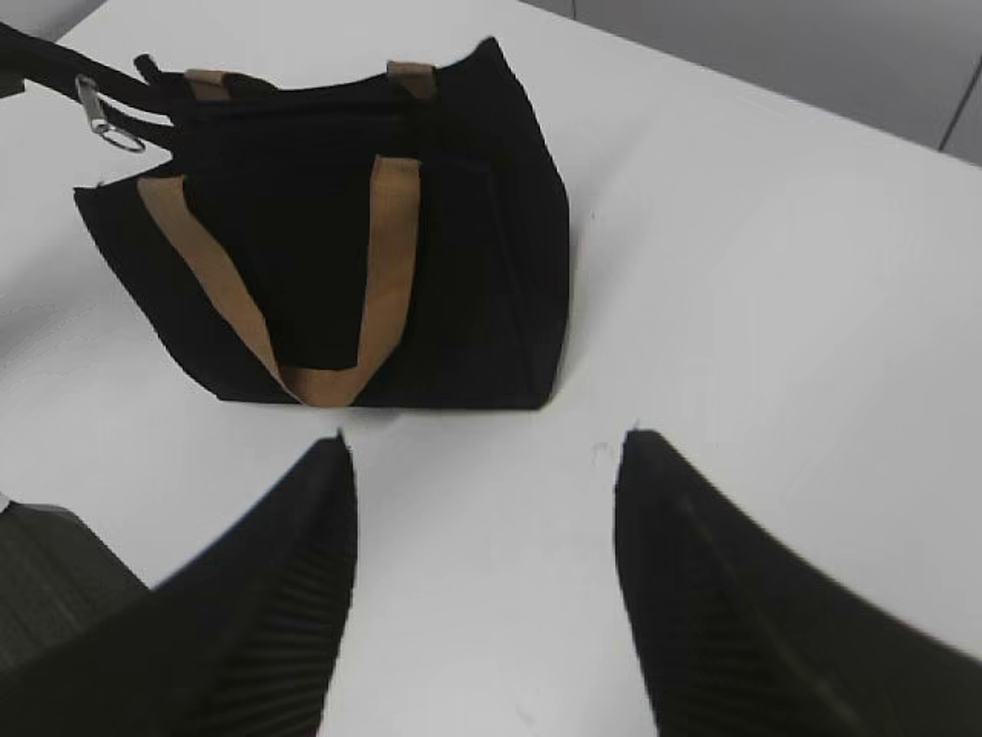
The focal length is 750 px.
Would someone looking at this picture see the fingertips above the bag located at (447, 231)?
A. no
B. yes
A
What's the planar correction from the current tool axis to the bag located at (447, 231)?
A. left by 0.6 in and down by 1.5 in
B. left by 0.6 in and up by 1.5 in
A
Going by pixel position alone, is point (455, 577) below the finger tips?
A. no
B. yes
B
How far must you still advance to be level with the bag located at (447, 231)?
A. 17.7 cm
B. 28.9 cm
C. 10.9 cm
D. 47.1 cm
B
